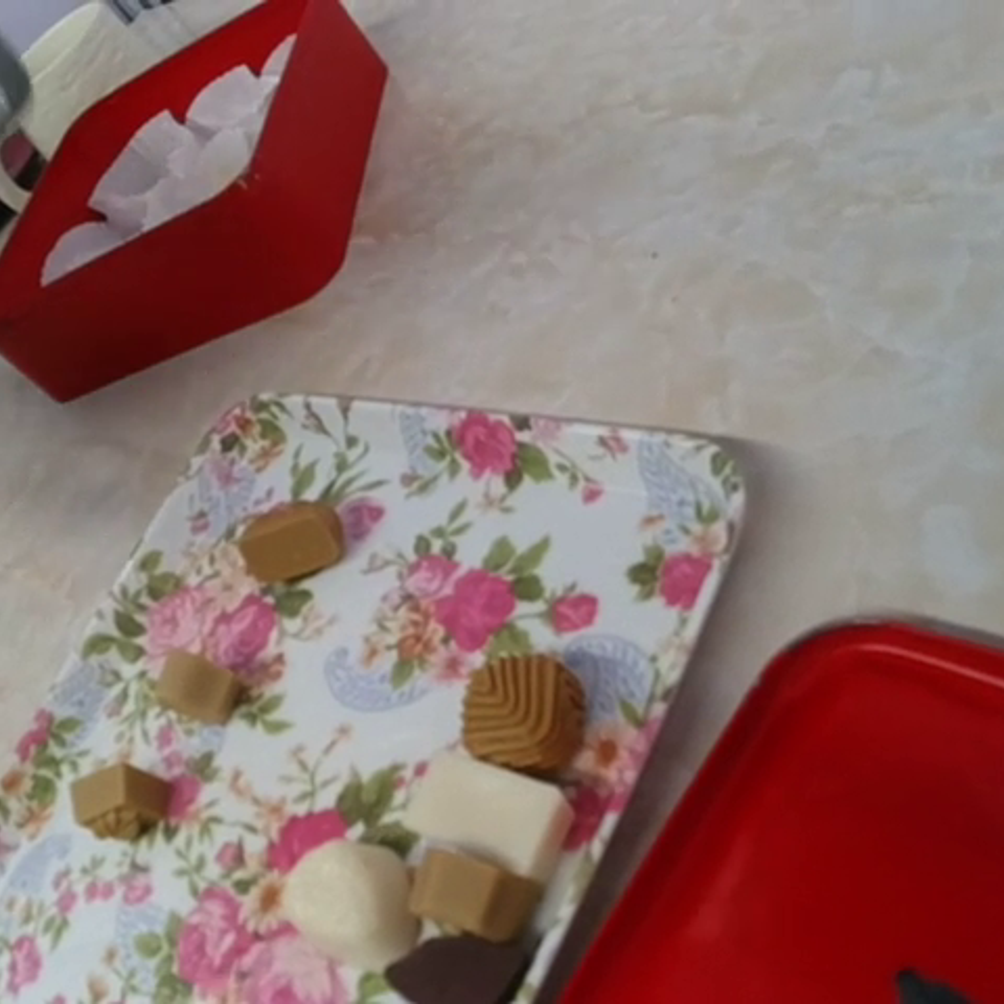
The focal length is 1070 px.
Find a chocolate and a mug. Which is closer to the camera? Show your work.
Chocolate: at (293, 542), depth ≈ 32.6 cm
Mug: at (88, 53), depth ≈ 59.5 cm
Depths: 32.6 < 59.5
Closer: chocolate
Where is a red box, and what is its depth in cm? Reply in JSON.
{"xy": [245, 256], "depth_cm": 42.0}
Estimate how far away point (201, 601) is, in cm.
36.0
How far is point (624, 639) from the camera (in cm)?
25.8
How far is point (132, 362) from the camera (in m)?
0.482
